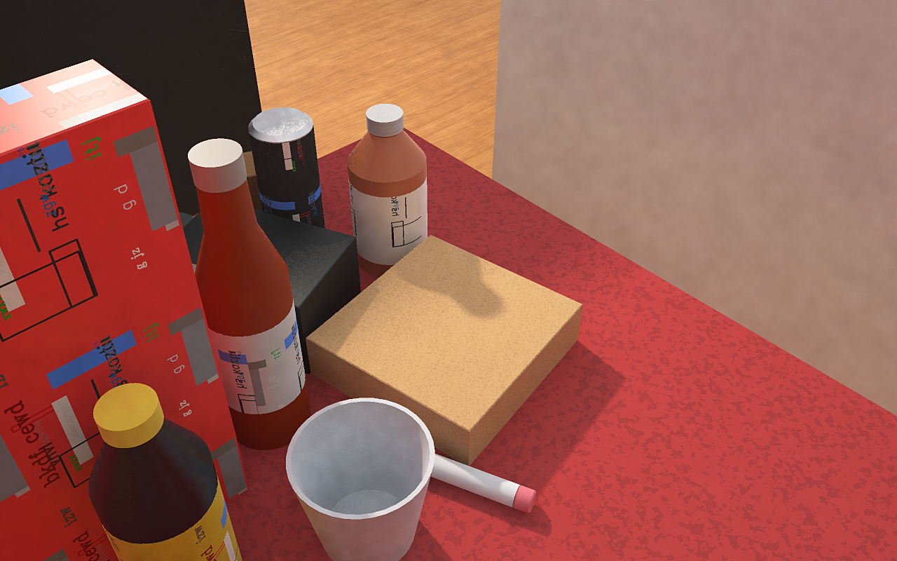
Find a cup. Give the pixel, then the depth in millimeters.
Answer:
(362,477), 560 millimeters

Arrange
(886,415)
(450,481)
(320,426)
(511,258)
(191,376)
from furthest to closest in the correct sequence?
(511,258)
(886,415)
(450,481)
(320,426)
(191,376)

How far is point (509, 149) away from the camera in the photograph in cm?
109.1

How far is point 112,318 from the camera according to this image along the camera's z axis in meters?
0.420

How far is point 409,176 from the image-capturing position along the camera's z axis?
2.222ft

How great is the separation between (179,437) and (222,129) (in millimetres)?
824

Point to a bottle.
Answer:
(247, 303)

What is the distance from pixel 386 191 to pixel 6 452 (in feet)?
1.154

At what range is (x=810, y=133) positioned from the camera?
0.765 meters

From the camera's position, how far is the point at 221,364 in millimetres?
544

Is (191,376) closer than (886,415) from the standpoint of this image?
Yes

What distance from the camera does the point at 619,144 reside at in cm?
94.4

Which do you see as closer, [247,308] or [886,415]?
[247,308]

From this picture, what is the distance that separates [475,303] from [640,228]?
0.393 meters

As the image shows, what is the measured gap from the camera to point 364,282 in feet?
2.408

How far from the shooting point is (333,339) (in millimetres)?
623

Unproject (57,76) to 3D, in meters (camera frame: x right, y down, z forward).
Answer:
(-0.184, -0.096, 0.390)

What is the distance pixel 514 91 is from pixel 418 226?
384 mm

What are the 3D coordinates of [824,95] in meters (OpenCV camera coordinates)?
(0.335, -0.165, 0.739)
